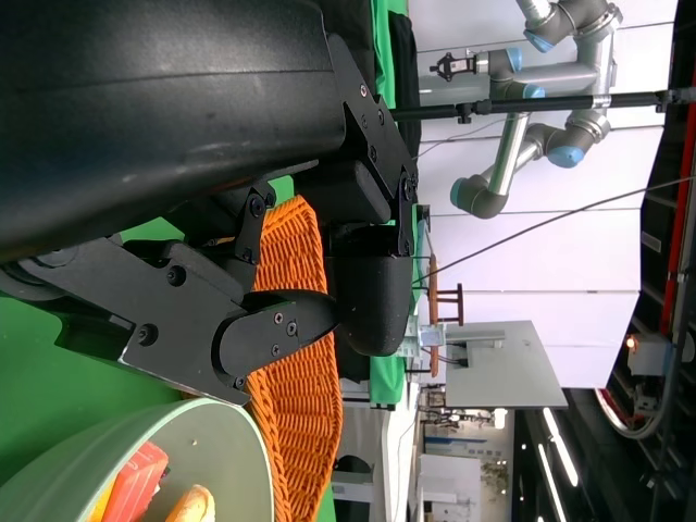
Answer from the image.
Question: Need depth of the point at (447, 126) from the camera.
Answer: It's 181.9cm away.

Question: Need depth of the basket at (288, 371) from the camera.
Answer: It's 47.9cm away.

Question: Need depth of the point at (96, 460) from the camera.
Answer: It's 16.6cm away.

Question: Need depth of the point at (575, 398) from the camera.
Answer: It's 515.2cm away.

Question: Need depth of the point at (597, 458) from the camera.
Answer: It's 466.2cm away.

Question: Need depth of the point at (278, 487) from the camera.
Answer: It's 32.2cm away.

